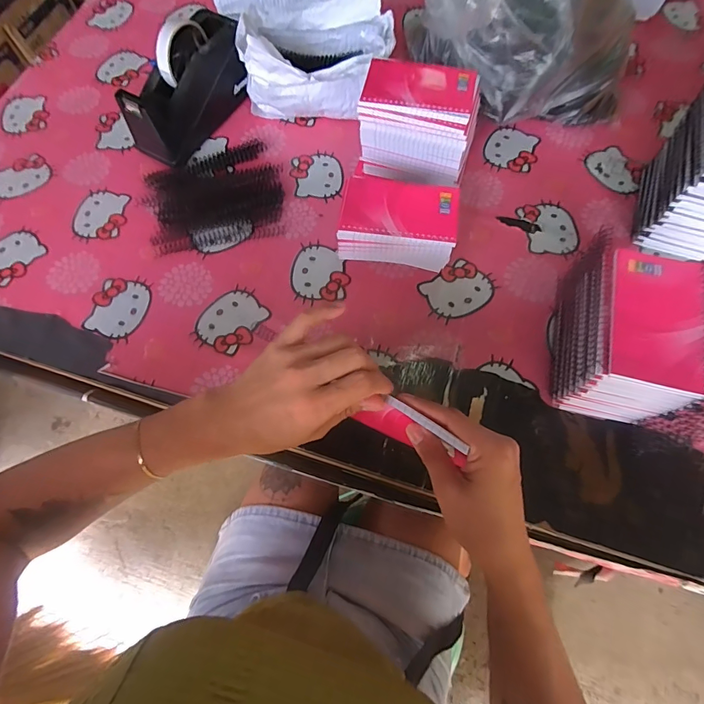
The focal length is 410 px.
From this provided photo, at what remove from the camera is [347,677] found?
0.256 m

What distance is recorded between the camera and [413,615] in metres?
0.505

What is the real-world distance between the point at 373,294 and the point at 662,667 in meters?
1.368

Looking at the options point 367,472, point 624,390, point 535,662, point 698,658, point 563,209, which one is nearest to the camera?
point 535,662

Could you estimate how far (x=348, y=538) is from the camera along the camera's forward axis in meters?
0.553

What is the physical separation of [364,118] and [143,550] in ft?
4.323

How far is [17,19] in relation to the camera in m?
1.639

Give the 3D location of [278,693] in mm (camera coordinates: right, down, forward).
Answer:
(-41, 190, 229)

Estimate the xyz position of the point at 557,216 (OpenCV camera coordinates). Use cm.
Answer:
(27.3, -17.9, 54.5)

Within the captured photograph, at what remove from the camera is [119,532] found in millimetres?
1260

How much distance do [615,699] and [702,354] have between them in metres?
1.244

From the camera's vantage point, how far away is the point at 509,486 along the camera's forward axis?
292 millimetres

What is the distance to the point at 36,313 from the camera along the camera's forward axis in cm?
51.1

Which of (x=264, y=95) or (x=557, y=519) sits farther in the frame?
(x=264, y=95)

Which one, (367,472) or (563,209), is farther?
(563,209)

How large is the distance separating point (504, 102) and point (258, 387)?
1.655 ft

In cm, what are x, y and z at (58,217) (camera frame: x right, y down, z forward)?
(-40.7, -18.6, 57.0)

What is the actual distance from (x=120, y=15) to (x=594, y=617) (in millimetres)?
1776

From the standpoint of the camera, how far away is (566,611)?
3.788 feet

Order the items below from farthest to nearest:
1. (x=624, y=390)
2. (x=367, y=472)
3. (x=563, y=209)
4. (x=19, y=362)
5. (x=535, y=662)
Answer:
(x=563, y=209) > (x=19, y=362) > (x=367, y=472) > (x=624, y=390) > (x=535, y=662)

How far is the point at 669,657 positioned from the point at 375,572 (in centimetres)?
115.9

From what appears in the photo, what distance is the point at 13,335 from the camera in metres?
0.506

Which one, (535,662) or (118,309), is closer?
(535,662)
